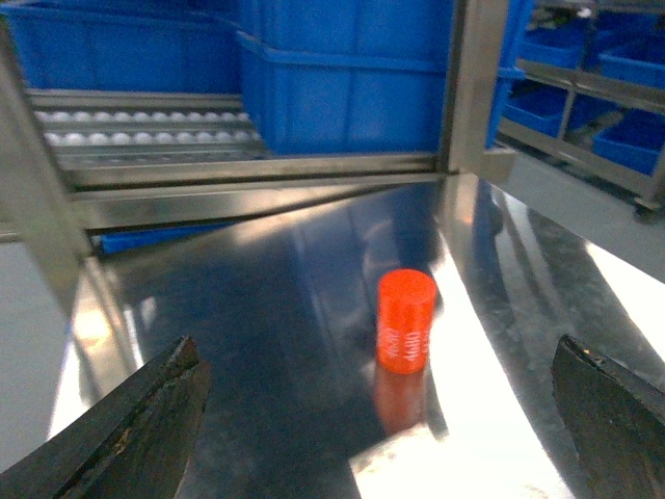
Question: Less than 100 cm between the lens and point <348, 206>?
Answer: yep

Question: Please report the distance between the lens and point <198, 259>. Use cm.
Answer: 55.1 cm or so.

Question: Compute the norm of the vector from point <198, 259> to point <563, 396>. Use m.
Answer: Looks like 0.514 m.

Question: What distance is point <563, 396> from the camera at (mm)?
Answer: The camera is 97 mm from point <563, 396>.

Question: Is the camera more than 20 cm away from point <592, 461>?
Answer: nope

